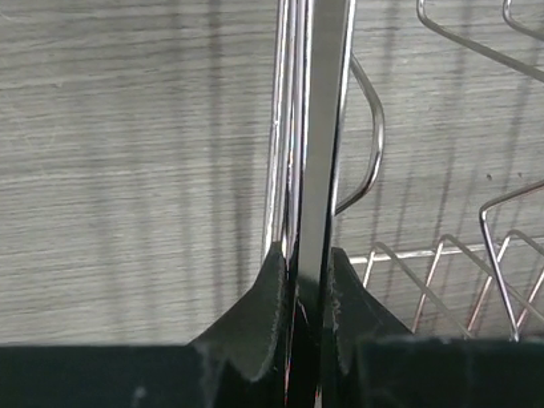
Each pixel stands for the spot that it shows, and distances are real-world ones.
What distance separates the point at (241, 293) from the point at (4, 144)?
11.5 cm
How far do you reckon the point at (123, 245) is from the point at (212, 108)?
About 7.0 cm.
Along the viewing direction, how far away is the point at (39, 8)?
I'd estimate 16.9 cm.
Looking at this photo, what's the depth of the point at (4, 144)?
Roughly 19.1 cm.
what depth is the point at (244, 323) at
8.8 cm.
